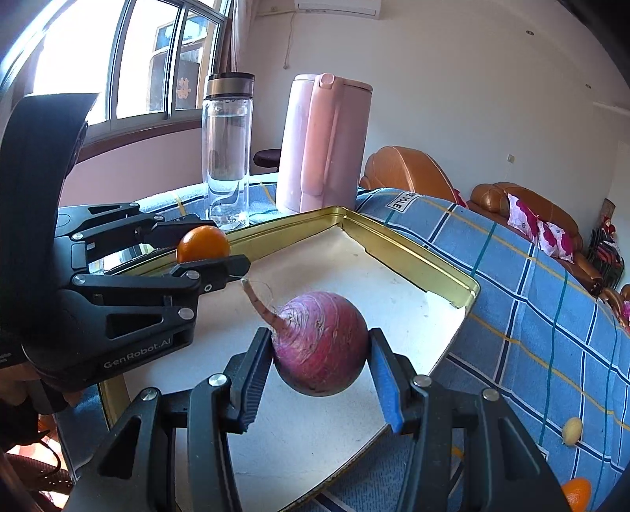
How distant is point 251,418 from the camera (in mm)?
71

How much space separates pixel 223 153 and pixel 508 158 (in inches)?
115.12

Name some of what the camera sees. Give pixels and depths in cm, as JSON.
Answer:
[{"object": "round purple radish", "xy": [321, 343], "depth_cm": 9.3}]

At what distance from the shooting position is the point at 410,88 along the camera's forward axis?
5.490 ft

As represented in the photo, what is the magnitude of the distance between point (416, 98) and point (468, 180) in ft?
3.331

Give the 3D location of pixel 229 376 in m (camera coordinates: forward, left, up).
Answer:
(0.080, 0.033, -0.039)

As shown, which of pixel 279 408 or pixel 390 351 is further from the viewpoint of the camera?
pixel 279 408

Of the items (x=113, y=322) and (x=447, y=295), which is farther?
(x=447, y=295)

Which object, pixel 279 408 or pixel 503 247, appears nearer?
pixel 279 408

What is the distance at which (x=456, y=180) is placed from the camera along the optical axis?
83.26 inches

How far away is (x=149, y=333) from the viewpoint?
0.076 metres

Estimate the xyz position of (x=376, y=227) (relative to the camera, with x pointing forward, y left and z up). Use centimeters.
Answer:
(26.9, -6.7, 4.9)

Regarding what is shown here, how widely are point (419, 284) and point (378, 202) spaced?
205 mm

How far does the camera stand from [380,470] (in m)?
0.107

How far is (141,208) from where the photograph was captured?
0.300 metres

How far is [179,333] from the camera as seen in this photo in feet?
0.290

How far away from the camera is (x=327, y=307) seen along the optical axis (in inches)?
4.05

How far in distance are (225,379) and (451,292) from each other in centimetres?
22.0
